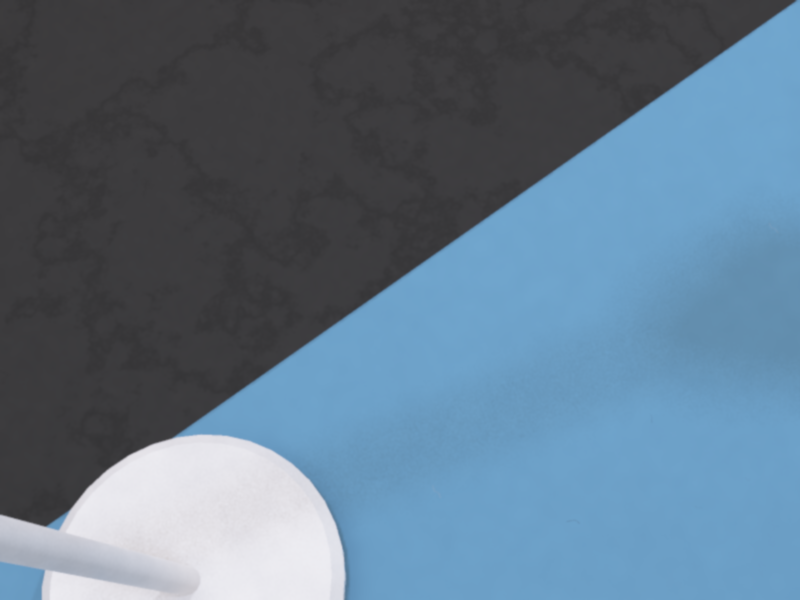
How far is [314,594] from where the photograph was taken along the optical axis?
387 mm

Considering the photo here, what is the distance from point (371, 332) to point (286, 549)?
0.111 metres

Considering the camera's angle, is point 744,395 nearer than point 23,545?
No

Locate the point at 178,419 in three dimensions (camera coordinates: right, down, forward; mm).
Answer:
(-303, 164, 1315)

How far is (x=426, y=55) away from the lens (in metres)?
1.575

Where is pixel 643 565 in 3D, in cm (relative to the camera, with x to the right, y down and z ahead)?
(10.4, 11.3, 40.9)

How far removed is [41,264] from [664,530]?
1.199 m

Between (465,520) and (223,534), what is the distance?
0.339 feet

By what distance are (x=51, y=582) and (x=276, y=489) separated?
0.318 feet

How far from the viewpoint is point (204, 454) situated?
1.352 ft

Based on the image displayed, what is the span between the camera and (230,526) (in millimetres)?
399

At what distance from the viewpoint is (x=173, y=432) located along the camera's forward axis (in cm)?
130.7

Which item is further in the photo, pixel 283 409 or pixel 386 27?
pixel 386 27

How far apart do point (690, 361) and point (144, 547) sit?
0.843ft

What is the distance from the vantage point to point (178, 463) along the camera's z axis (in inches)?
16.16

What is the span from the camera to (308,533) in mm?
398

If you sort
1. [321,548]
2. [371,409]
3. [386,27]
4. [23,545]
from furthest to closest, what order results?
[386,27]
[371,409]
[321,548]
[23,545]

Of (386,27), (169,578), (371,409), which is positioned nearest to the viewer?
(169,578)

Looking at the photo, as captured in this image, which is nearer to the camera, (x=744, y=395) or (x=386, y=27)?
(x=744, y=395)

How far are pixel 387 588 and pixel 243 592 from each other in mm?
61

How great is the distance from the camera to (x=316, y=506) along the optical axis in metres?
0.403

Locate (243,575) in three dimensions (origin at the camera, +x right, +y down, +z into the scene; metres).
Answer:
(-0.064, 0.112, 0.391)

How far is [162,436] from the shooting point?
1305 millimetres
